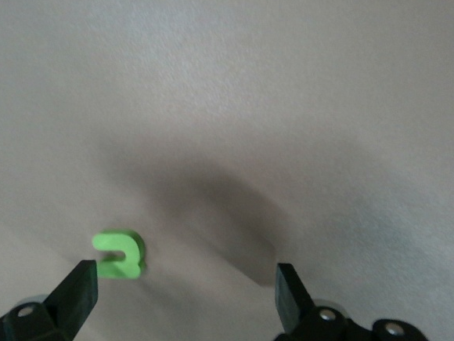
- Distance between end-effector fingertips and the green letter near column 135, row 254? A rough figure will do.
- around 3 centimetres
